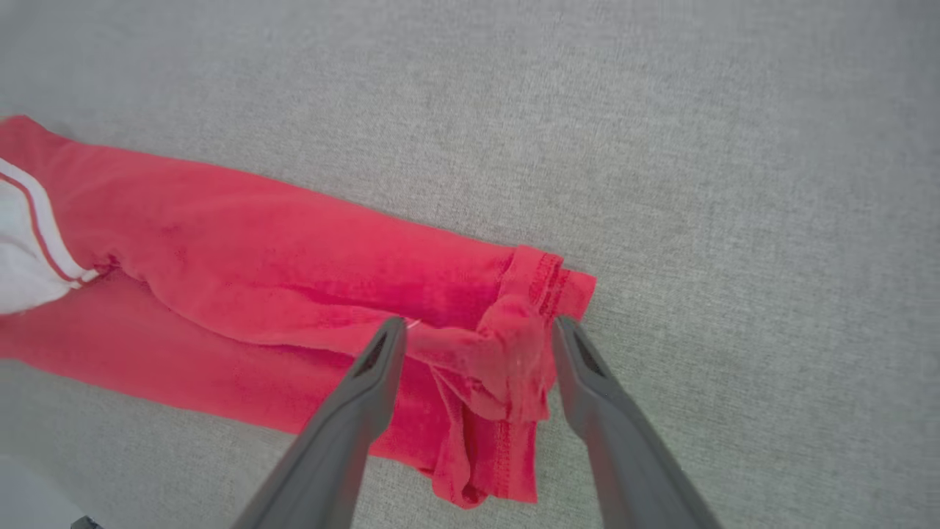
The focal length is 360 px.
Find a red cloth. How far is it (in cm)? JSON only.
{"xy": [259, 272], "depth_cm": 18.4}
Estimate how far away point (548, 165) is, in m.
0.189
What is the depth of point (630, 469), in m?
0.063
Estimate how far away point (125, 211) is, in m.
0.203
